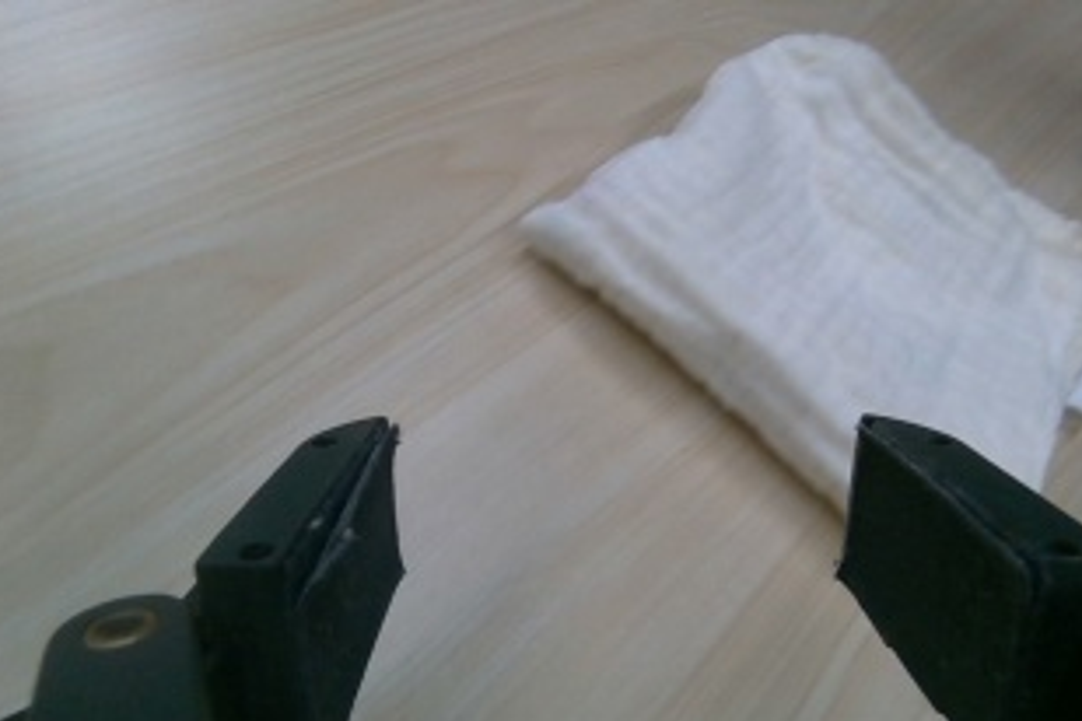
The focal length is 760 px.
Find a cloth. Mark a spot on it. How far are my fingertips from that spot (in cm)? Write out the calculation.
Where the fingertips would meet: pixel (615, 470), depth ≈ 11.4 cm
Cloth: pixel (859, 278), depth ≈ 22.4 cm
Forward = object depth - fingertip depth = 22.4 - 11.4 = 11.0 cm
Right of the fingertips ≈ 8.2 cm
Down from the fingertips ≈ -4.9 cm
Total distance = √(forward² + right² + down²) = √(11.0² + 8.2² + (-4.9)²) = 14.6 cm
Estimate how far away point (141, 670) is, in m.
0.061
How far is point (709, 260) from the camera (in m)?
0.203
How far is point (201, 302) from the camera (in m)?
0.182
